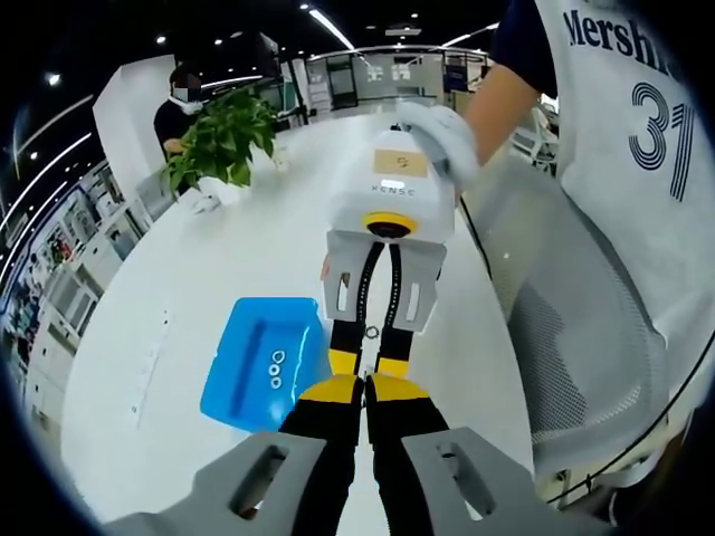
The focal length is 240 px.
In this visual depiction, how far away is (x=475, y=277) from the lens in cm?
32.7

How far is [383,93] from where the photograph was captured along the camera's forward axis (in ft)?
15.637

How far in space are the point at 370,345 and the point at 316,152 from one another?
2.775 feet

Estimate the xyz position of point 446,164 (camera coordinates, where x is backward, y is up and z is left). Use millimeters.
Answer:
(-109, 54, -44)

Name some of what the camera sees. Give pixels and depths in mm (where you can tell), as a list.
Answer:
- potted plant (220, 139): 447 mm
- container (240, 374): 260 mm
- mesh chair (581, 347)

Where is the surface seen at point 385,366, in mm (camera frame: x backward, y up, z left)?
(-151, -67, -17)

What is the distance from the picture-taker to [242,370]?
265mm

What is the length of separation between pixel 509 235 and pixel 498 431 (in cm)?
29.7

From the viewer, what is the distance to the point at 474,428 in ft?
0.608

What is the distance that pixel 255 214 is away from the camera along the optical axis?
566 millimetres

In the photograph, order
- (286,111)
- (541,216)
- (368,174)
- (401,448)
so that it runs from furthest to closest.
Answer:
(286,111)
(541,216)
(368,174)
(401,448)

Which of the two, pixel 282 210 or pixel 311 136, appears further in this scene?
pixel 311 136

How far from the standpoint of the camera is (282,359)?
0.274 metres

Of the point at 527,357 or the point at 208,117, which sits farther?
the point at 208,117

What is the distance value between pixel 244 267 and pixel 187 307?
148 mm

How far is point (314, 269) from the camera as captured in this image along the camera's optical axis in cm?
38.8

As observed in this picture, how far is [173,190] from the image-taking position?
1.494ft

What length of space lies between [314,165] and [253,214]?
12.10 inches
